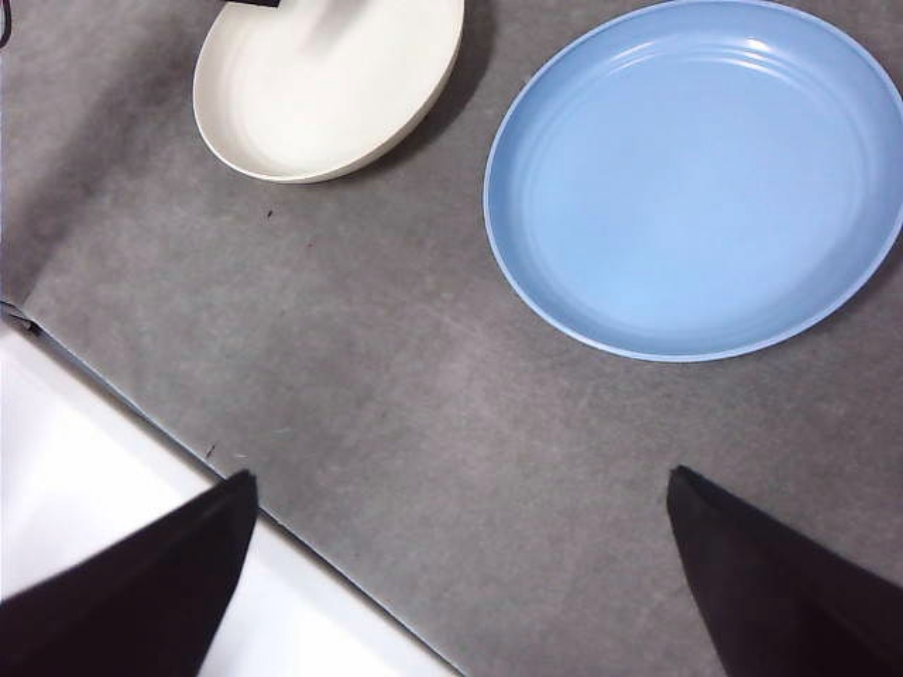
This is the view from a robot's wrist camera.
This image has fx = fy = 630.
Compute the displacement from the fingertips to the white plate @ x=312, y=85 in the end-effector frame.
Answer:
104 mm to the left, 74 mm up and 370 mm forward.
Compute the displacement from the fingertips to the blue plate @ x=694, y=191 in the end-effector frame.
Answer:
121 mm to the right, 22 mm up and 236 mm forward.
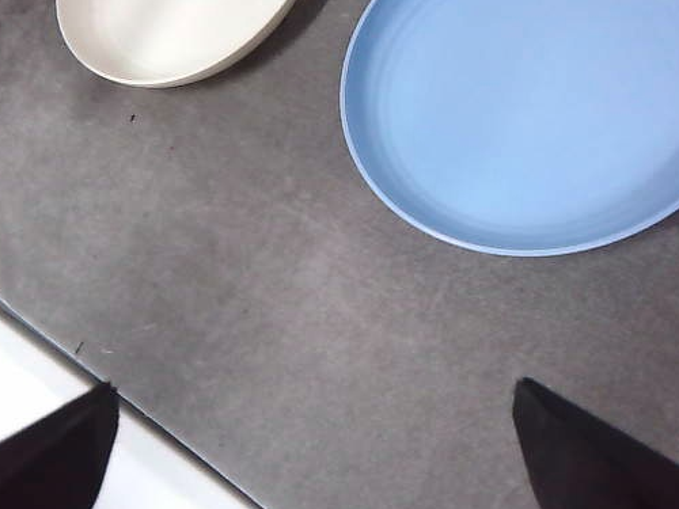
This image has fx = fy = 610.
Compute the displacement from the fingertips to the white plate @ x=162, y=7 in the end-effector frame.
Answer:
109 mm to the left, 77 mm up and 363 mm forward.
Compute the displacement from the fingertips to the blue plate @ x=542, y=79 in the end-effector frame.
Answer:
121 mm to the right, 40 mm up and 239 mm forward.
